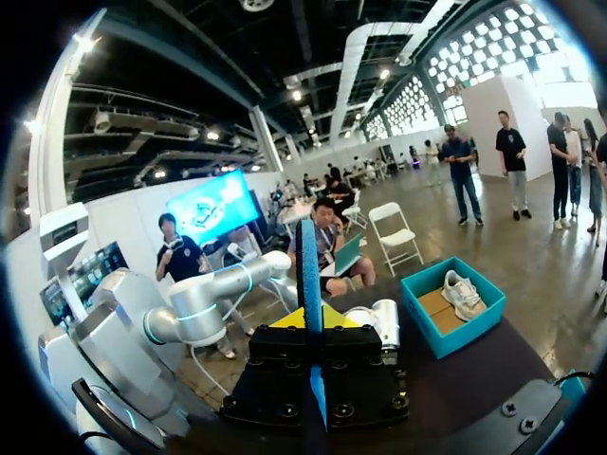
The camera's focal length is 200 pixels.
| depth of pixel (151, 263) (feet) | 7.4 |
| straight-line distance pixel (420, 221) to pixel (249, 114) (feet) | 18.2 |
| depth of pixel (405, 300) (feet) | 2.6 |
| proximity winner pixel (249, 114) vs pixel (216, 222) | pixel (216, 222) |
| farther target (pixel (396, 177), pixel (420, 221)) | pixel (396, 177) |
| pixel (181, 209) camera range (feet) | 6.6 |
